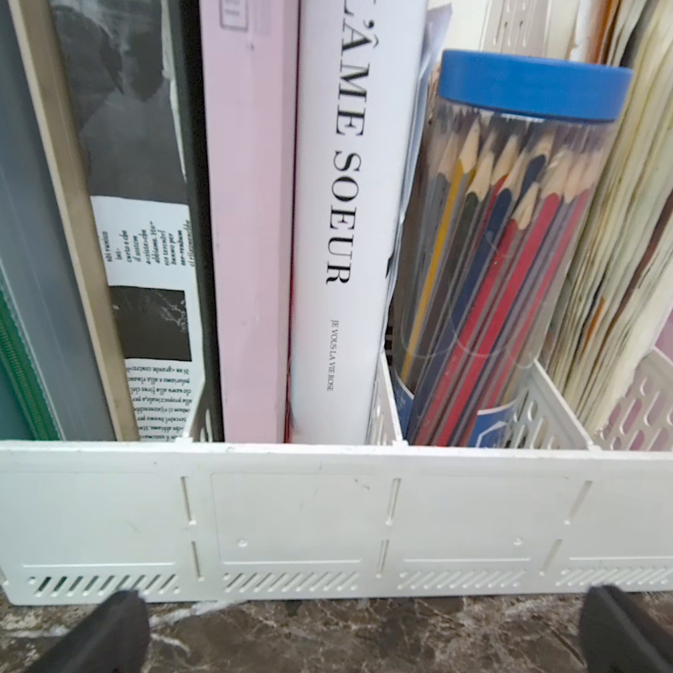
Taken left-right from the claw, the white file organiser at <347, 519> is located 0.6 centimetres left.
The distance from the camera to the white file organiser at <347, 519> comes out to 18.6 centimetres.
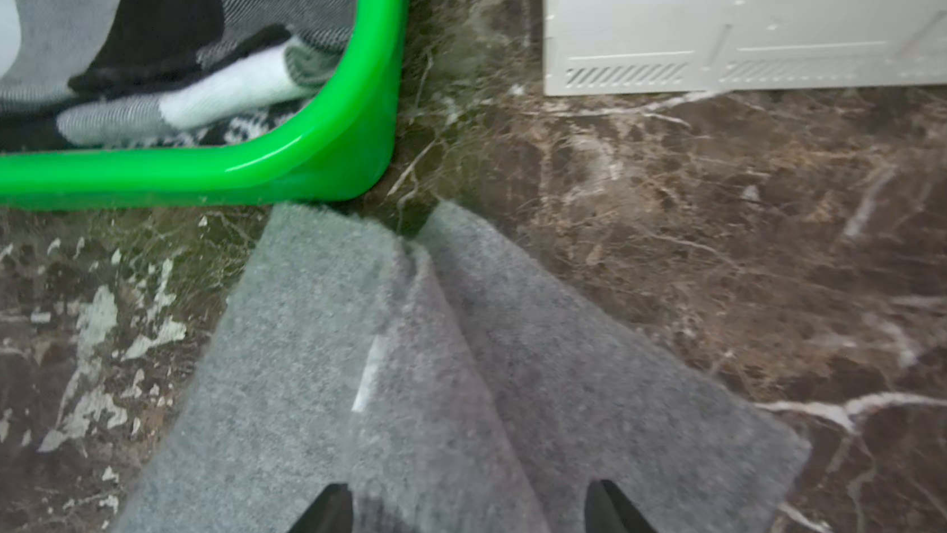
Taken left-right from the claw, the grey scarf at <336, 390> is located 6.1 centimetres left.
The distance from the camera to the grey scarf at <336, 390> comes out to 17.7 centimetres.
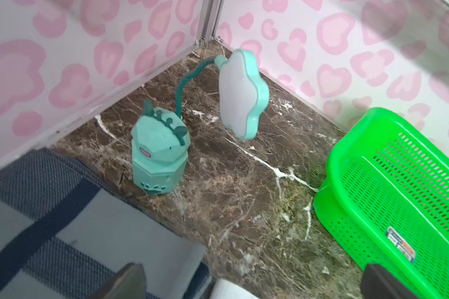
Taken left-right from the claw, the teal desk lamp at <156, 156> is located 9.8 centimetres left.
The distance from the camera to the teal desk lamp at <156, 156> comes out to 23.2 centimetres.
